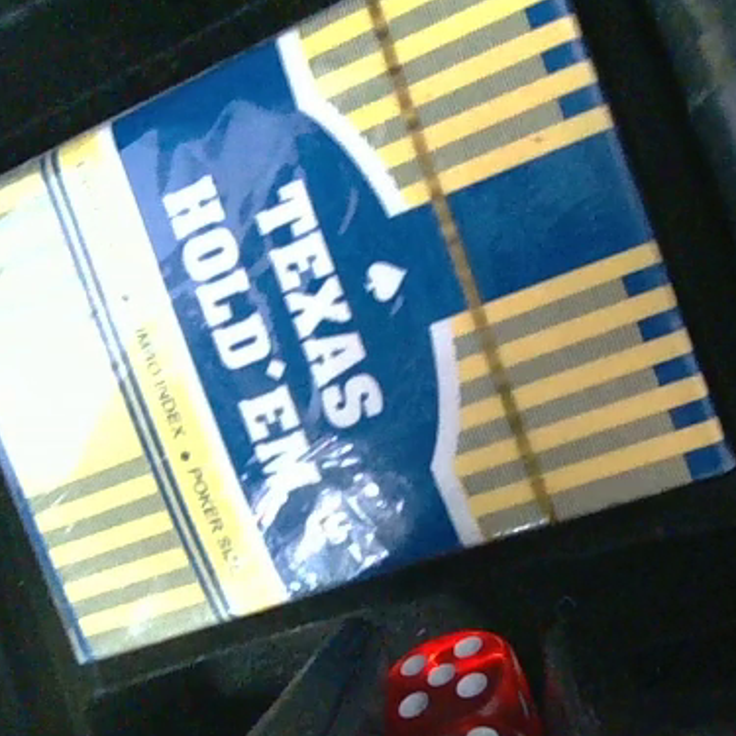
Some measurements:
Query: If the image is turned a quarter turn counterclockwise, does the blue-and-yellow card deck end up lower or higher than the red die near <462, 717>?
Result: lower
Query: If you listed the objects in the order a Hebrew reader scans a line, which comes first, the blue-and-yellow card deck or the red die near <462, 717>?
Result: the red die
Query: Rejecting the object shown lower in the frame, which of the red die near <462, 717> or the blue-and-yellow card deck would be chosen?
Result: the blue-and-yellow card deck
